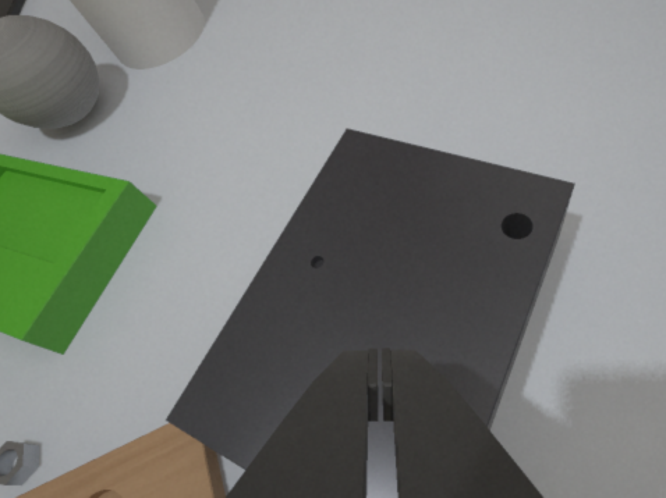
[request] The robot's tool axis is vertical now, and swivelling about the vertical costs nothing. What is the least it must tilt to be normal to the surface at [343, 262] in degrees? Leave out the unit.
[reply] 0
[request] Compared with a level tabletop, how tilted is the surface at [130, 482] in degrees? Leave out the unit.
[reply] 0
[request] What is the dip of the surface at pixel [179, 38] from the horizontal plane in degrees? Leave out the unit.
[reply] 90
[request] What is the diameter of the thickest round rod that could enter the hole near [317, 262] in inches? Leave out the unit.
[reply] 0.2
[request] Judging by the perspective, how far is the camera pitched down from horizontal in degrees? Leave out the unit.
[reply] 57
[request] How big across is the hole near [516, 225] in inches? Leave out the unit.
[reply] 0.4
